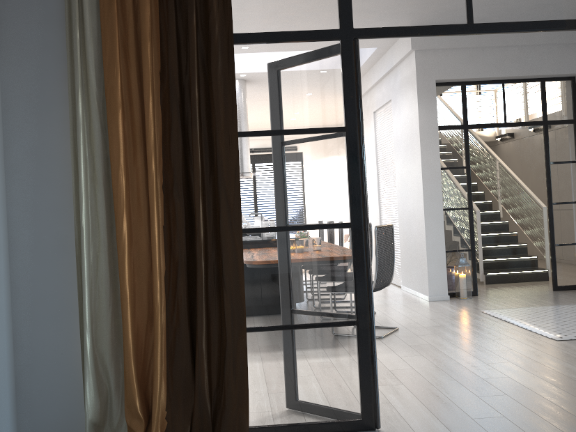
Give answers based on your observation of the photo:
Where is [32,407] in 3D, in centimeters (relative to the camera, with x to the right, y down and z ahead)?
(-124, 93, 296)

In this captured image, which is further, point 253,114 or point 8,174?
point 253,114

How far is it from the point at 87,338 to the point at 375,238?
10.8ft

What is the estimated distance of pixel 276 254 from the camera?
3.29 metres

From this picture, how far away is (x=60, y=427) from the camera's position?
9.76 ft

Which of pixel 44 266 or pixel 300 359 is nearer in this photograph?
pixel 44 266

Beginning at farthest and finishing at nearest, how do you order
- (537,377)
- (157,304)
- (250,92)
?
(537,377) → (250,92) → (157,304)

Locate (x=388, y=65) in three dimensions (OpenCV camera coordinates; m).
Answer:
(1.40, -2.10, 8.62)

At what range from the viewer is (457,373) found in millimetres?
4381

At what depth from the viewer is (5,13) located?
9.66ft

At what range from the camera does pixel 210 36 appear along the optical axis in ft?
9.52

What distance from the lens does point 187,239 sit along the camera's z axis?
9.60 feet

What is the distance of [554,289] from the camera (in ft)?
26.1

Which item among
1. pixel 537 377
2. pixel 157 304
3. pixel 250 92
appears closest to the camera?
pixel 157 304

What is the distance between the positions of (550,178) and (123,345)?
6628 mm

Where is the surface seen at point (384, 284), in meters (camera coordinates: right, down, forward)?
(0.92, 0.65, 5.91)

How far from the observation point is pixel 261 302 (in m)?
3.28

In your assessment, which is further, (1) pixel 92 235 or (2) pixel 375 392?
(2) pixel 375 392

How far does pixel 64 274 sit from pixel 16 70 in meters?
1.03

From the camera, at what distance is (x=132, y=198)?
9.61ft

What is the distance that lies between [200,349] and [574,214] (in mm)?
6568

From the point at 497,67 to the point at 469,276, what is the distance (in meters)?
2.59

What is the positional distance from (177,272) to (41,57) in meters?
1.25
